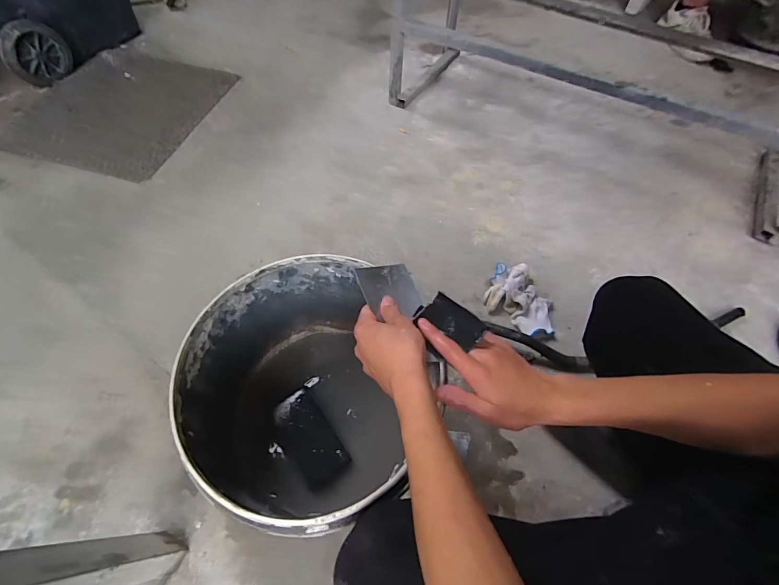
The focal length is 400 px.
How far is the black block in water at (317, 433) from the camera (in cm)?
59.2
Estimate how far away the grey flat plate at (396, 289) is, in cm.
48.4
